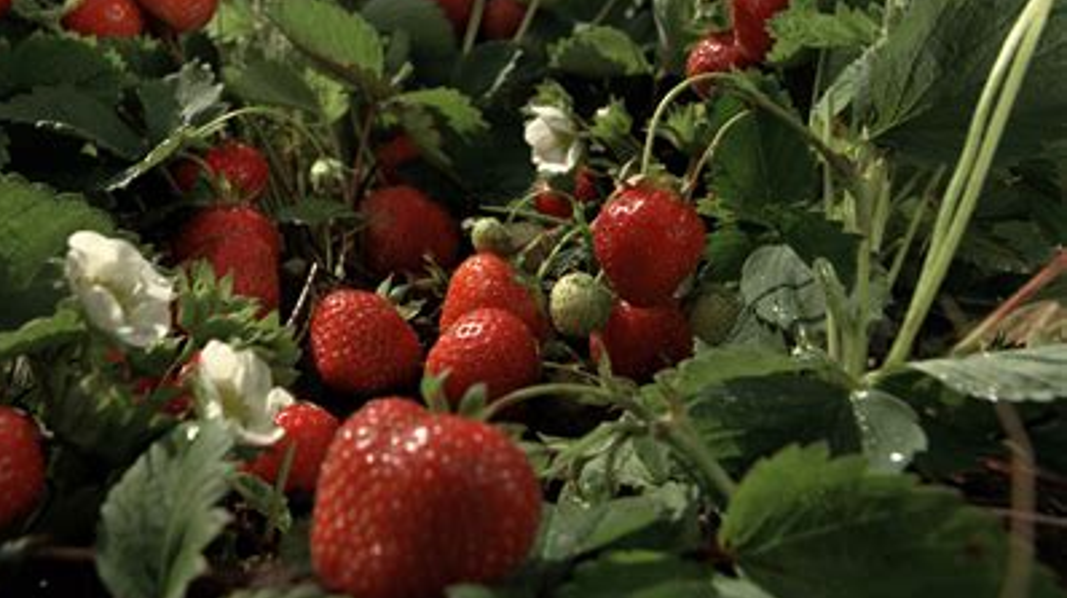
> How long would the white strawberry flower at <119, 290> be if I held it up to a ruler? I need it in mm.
30
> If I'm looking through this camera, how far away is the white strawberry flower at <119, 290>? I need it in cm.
46.0
